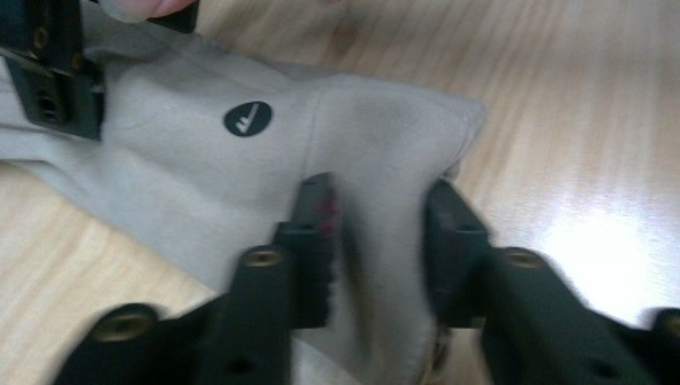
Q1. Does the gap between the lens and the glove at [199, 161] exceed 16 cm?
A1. No

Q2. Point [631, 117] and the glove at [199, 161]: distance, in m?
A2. 0.143

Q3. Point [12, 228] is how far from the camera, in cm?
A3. 15.5

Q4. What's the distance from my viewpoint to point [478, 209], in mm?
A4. 109

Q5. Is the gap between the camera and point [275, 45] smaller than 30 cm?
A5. Yes

